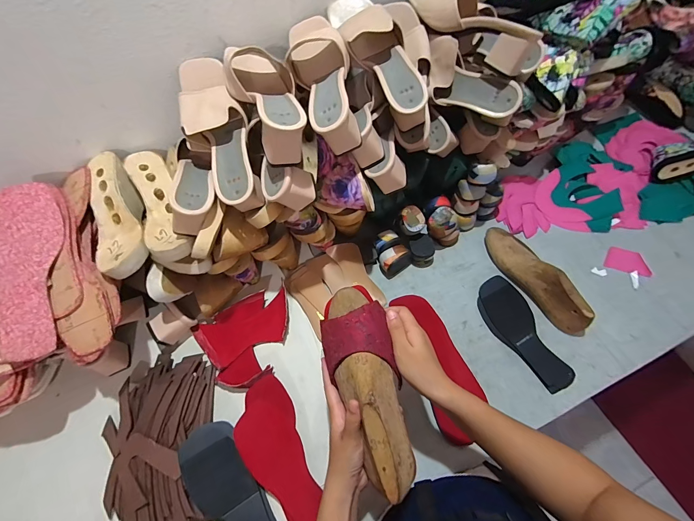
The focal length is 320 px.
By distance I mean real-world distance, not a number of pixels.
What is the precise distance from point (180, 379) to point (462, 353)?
1.609 feet

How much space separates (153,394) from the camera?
1.681ft

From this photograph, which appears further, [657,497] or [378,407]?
[657,497]

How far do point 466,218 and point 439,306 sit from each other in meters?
0.195

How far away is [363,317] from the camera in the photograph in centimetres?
39.7

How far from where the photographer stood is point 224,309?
2.043 feet

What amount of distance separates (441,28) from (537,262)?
43.0 centimetres

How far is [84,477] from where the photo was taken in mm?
508

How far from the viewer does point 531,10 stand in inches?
24.30

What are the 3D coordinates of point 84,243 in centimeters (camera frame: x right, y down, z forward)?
(-42.8, -2.7, 51.5)

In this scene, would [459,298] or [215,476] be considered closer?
[215,476]

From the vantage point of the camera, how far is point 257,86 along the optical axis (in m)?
0.483

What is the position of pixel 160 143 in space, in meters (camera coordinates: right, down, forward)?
(-0.334, -0.210, 0.566)

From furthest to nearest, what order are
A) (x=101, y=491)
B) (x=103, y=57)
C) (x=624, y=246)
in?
(x=624, y=246) → (x=101, y=491) → (x=103, y=57)

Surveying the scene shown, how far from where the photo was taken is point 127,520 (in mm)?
461

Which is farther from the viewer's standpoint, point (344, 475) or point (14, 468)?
point (14, 468)

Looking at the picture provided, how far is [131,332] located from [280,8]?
634 millimetres

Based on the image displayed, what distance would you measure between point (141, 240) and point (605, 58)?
92.8cm

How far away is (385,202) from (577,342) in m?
0.434

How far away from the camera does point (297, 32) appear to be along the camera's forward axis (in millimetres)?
516

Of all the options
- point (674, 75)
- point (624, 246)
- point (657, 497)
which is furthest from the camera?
point (657, 497)

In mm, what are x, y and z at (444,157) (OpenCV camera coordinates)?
(190, -200, 617)

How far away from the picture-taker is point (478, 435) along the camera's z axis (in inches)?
14.30
